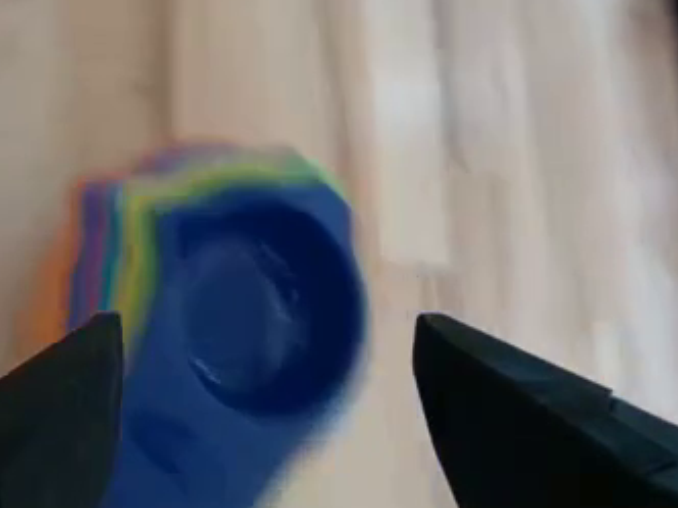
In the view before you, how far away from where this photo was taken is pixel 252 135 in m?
0.240

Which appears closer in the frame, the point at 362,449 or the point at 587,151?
the point at 362,449

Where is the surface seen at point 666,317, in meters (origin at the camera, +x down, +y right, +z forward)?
(0.034, 0.176, 0.405)

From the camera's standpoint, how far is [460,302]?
29.6 centimetres

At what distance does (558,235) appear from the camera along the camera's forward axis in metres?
0.354

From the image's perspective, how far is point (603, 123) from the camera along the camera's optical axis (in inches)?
15.97

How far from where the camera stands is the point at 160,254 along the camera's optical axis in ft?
0.430

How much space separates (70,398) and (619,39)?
1.466 ft

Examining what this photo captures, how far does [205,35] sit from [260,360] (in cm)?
13.9

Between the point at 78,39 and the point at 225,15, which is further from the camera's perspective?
the point at 225,15

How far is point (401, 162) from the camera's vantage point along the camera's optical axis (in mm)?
290

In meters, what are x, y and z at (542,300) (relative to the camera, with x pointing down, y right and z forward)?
(0.021, 0.092, 0.334)

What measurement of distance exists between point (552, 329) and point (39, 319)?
0.787ft

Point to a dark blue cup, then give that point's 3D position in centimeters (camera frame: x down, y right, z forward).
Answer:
[262,313], at (1.3, -1.8, 15.0)

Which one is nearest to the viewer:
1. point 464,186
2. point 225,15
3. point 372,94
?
point 225,15

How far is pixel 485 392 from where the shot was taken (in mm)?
90

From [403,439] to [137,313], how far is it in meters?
0.158

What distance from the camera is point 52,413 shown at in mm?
67
